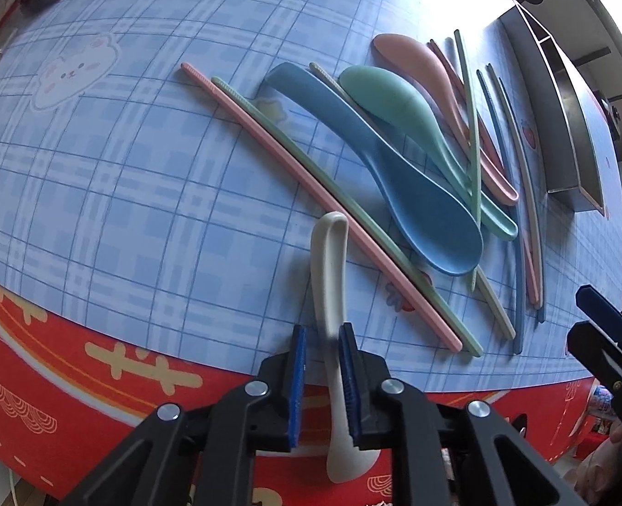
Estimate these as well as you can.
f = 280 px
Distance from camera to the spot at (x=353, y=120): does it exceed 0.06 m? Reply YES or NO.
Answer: YES
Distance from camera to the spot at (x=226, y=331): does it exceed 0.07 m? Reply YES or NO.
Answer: YES
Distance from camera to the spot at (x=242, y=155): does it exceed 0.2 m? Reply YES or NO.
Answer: NO
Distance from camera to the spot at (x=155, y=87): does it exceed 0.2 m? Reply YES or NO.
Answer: NO
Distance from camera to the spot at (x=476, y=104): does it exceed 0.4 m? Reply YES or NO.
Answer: NO
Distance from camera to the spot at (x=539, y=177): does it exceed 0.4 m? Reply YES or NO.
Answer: NO
